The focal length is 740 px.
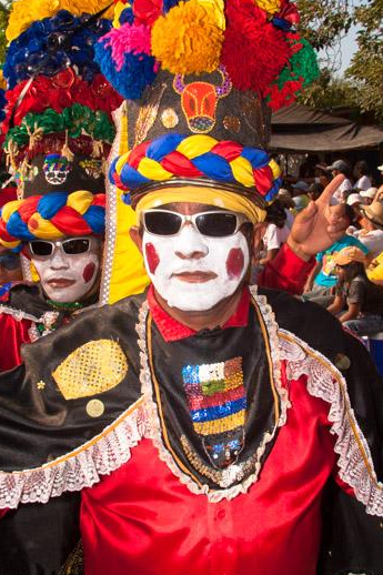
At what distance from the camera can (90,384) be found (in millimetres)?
1870

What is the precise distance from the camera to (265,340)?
1913 mm

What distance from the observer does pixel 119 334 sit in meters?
1.91

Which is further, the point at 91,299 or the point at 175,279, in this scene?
the point at 91,299

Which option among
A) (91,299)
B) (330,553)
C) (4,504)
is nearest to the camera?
(4,504)

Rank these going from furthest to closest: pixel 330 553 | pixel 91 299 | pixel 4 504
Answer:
pixel 91 299 → pixel 330 553 → pixel 4 504

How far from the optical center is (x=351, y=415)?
6.26 ft

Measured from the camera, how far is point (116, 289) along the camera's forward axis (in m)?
2.49

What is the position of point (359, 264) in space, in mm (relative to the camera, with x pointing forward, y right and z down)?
(6884, 1565, -213)

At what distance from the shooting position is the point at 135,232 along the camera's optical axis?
1.94m

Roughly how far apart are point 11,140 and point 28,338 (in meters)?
0.88

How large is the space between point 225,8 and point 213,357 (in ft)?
2.86

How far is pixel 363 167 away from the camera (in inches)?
618

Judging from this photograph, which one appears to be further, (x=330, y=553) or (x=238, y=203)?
(x=330, y=553)

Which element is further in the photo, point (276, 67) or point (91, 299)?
point (91, 299)

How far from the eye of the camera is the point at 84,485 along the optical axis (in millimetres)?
1810

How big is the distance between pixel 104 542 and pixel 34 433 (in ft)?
1.07

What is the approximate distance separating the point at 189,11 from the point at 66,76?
4.65 ft

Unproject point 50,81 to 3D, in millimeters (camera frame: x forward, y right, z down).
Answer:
(3021, -575, -841)

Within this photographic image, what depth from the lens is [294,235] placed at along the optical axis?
2214mm

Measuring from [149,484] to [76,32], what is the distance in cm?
175

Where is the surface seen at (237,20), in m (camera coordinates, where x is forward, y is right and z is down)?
(1.81, 0.11, -0.66)

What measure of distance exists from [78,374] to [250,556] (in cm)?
61
